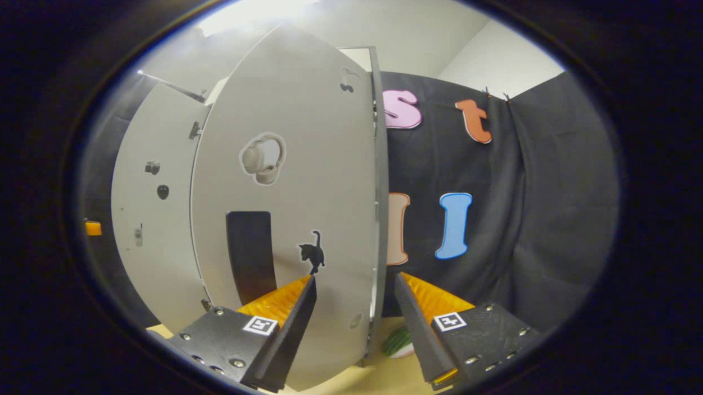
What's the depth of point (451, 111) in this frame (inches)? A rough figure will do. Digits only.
26
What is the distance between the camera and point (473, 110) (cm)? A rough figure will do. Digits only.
64
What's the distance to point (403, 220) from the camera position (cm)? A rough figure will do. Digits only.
67
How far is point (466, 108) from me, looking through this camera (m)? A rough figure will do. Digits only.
0.65
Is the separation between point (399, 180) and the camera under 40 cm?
No
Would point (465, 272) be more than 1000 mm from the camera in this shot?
No
